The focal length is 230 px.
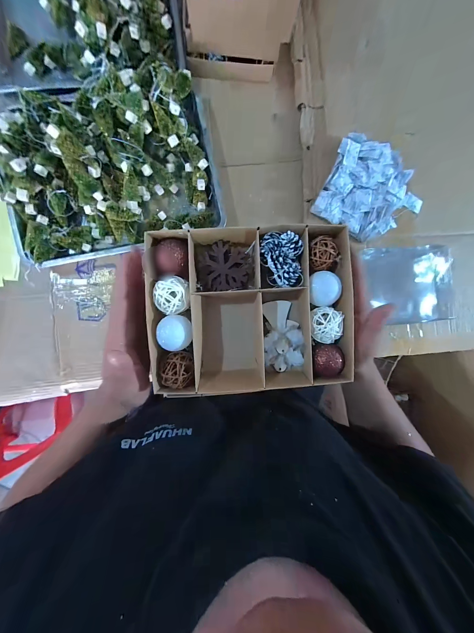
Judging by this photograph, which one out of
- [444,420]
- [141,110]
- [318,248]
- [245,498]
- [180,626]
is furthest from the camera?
[444,420]

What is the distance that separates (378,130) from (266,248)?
2.040 feet

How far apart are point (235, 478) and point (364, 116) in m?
0.872

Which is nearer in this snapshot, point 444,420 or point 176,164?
point 176,164

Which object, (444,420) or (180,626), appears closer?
(180,626)

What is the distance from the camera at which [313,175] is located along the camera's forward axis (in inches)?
21.09

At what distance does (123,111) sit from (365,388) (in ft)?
2.118

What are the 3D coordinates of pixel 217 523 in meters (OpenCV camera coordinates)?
(-0.014, 0.152, 0.165)

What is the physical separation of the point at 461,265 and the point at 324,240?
1.979 ft

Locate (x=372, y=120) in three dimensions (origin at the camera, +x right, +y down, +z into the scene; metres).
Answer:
(0.368, -0.532, 0.612)

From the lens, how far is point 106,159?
46.1cm

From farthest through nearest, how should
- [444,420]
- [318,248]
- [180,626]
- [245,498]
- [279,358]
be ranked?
[444,420], [279,358], [318,248], [245,498], [180,626]

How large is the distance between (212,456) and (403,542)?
0.159 m

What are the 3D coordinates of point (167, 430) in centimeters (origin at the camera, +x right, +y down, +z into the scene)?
(-7.7, 12.7, 25.0)

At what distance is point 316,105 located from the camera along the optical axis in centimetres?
53.4

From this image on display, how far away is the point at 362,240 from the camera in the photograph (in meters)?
0.530

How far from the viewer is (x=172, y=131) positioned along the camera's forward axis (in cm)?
46.2

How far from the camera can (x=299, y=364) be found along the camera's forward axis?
0.867 ft

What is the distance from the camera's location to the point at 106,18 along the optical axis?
0.434 m

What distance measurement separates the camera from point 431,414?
111.0 cm

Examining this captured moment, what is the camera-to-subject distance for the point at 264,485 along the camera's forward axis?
191 millimetres

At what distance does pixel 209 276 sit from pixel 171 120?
42.7 centimetres
